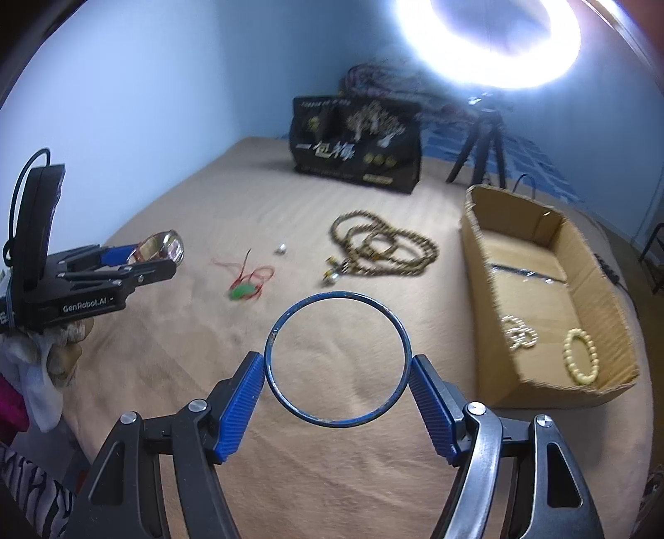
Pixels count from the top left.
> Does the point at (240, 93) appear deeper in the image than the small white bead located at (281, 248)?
yes
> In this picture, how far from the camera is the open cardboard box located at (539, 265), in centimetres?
25.3 cm
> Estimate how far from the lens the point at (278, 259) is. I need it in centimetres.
28.7 cm
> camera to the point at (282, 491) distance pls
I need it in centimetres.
13.2 cm
